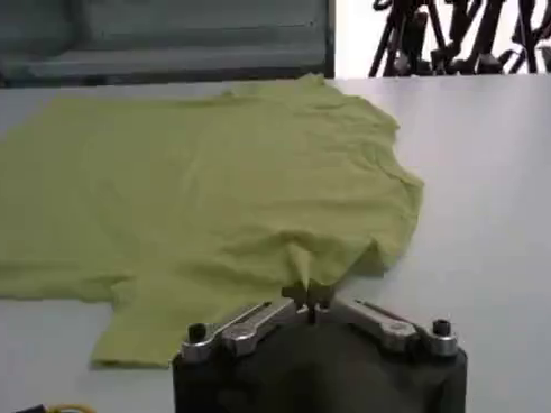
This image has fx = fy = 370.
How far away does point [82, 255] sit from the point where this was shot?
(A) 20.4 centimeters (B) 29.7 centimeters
(B)
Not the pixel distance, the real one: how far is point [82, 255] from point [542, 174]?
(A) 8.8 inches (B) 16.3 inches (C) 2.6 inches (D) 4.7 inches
(B)
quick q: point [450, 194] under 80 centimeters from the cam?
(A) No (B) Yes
(B)
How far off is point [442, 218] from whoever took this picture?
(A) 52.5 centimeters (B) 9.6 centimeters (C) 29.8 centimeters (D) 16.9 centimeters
(C)
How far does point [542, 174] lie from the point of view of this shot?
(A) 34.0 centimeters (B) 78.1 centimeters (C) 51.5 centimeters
(A)
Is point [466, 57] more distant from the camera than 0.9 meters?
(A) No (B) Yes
(B)
